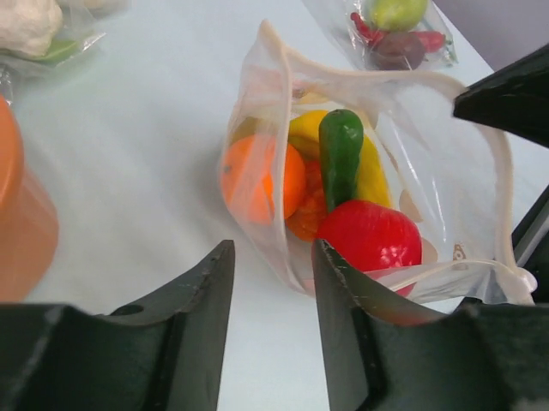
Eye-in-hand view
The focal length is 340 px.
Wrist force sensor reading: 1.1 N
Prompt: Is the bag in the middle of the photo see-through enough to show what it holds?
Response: Yes, its contents show through the translucent material.

Prompt: Determine the distance from point [63, 253] to the fake food at [369, 235].
Response: 26.3 cm

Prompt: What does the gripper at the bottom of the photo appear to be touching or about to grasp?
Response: Possibly the edge of the open bag

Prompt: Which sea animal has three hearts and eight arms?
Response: An octopus has three hearts and eight arms.

Prompt: How far into the scene is the fake food at [369, 235], counting from the camera?
Response: 22.6 cm

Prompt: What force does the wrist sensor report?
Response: 1.1 N

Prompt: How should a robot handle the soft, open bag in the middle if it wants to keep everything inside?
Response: Hold it gently by the rim and keep the opening facing up so nothing rolls out.

